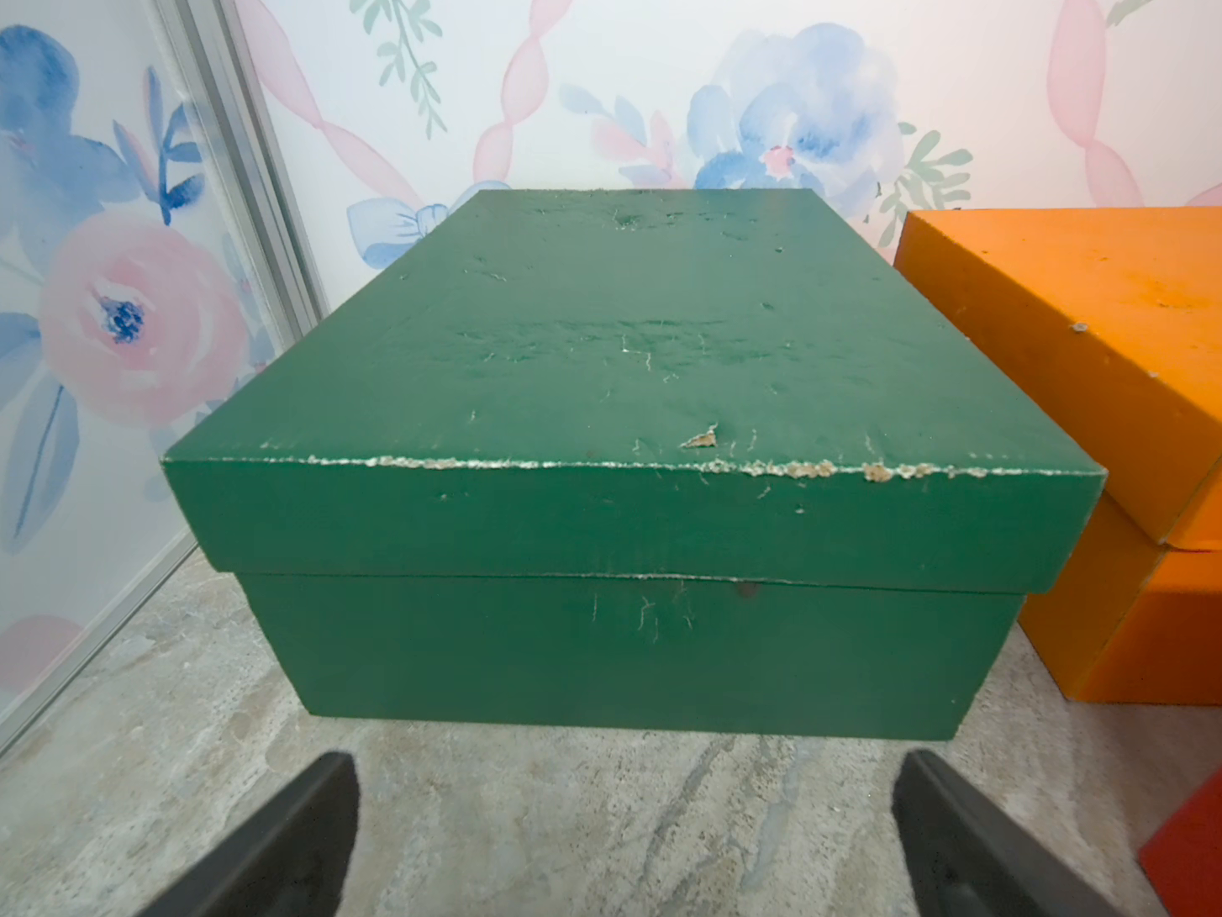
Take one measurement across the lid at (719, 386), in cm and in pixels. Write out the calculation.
Actual size ≈ 23.8 cm
Edges: (260, 374), (1024, 395)
Size in pixels = sqrt((1024 - 260)^2 + (395 - 374)^2) = 764 px
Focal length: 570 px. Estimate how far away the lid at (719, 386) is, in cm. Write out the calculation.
Depth = focal length * actual size / size in pixels = 570 * 23.8 / 764 = 17.8 cm
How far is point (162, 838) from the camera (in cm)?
18.9
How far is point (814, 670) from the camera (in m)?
0.184
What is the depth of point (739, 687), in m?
0.192
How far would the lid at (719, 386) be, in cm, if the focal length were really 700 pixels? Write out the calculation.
Depth = focal length * actual size / size in pixels = 700 * 23.8 / 764 = 21.8 cm
